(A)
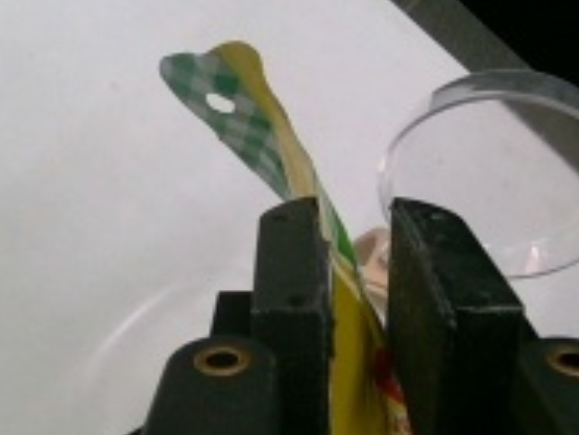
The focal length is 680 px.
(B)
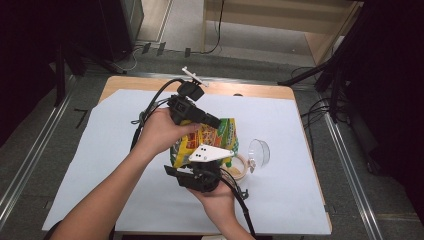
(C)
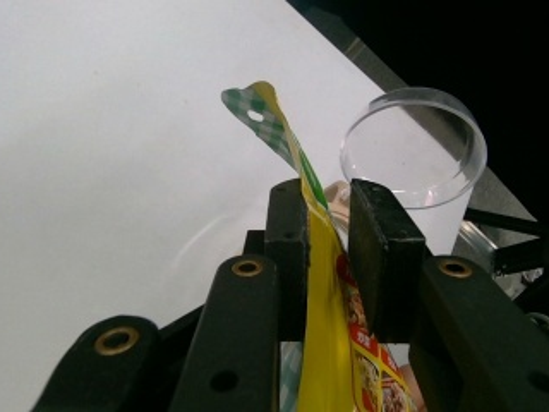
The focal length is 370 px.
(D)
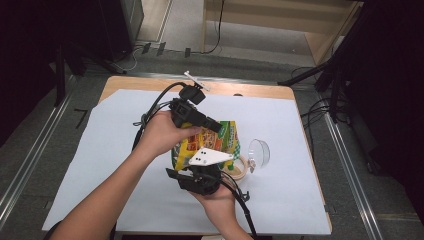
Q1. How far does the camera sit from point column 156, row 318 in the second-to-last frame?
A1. Looks like 26.3 cm.

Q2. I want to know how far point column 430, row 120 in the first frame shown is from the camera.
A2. About 21.2 cm.

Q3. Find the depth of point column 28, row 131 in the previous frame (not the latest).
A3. 26.8 cm from the camera.

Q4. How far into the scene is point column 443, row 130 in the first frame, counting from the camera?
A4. Close to 22.1 cm.

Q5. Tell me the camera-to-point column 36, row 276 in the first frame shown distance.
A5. 29.0 cm, roughly.

